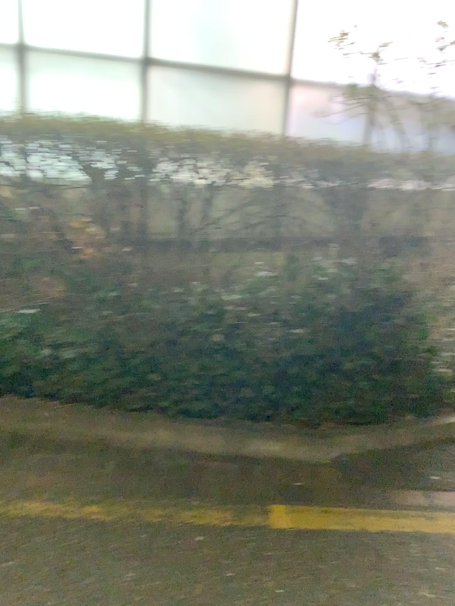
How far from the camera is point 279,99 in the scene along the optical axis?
3574mm

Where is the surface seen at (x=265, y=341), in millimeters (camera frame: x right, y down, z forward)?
(194, 222, 2512)

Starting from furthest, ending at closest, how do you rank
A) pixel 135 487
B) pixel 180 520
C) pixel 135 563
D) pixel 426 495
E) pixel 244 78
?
pixel 244 78 > pixel 426 495 > pixel 135 487 > pixel 180 520 > pixel 135 563

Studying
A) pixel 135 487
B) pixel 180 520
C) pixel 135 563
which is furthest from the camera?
pixel 135 487

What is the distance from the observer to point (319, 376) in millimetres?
2549

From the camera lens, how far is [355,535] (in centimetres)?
209

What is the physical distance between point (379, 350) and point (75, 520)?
1.59 meters

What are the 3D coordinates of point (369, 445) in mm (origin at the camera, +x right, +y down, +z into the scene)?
(744, 773, 2619)

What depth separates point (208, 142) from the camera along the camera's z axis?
2180 millimetres

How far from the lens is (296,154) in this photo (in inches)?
86.0

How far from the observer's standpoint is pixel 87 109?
319 cm

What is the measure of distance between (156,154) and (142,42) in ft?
4.68

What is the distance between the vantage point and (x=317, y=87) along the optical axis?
3602mm

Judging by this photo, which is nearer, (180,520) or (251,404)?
(180,520)

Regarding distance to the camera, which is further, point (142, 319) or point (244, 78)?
point (244, 78)

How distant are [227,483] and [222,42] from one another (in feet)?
9.02

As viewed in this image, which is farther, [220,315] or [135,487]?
[220,315]

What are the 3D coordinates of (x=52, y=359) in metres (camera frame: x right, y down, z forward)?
(-0.92, 0.34, 2.66)

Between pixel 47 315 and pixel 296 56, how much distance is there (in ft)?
8.02

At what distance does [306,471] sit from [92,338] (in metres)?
1.25

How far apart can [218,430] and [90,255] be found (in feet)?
3.60

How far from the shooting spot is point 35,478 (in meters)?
2.23

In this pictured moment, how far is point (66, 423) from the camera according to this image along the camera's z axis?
2598 millimetres
